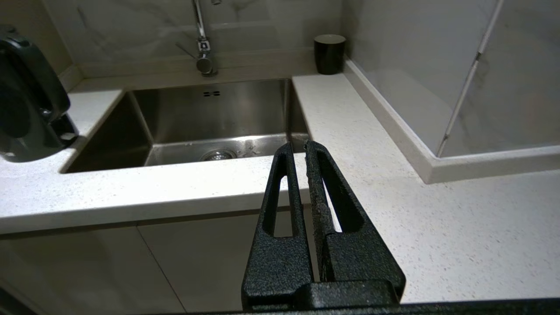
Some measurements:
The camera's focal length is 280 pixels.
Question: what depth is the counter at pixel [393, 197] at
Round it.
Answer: 45 cm.

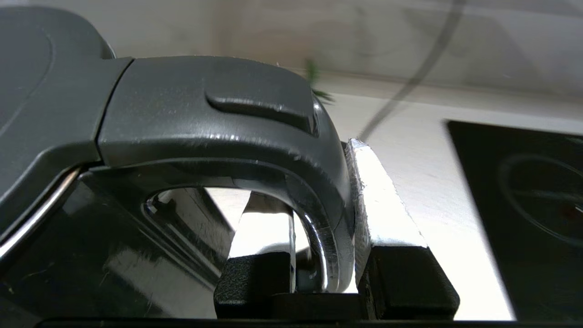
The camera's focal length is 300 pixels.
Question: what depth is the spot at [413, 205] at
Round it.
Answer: 50 cm.

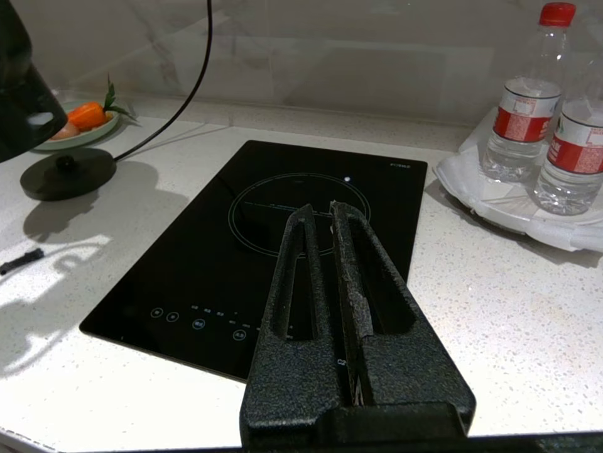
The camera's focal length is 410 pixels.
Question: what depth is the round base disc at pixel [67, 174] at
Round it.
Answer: 61 cm.

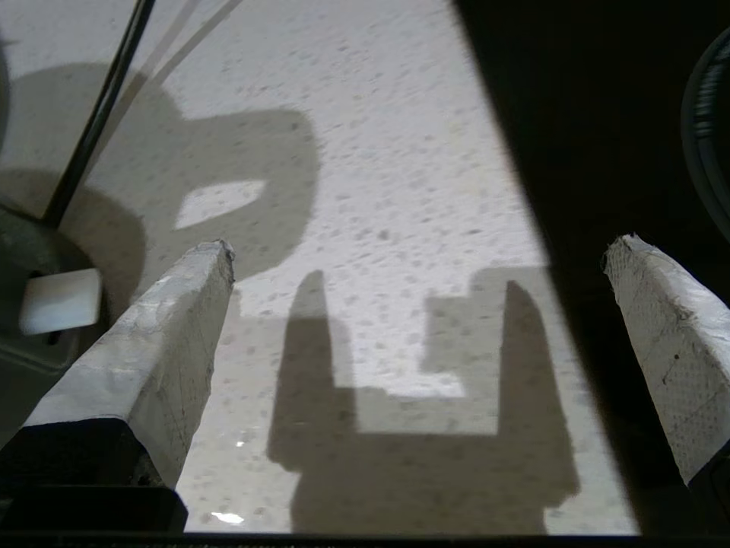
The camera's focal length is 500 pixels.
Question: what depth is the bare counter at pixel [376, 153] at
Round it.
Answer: 22 cm.

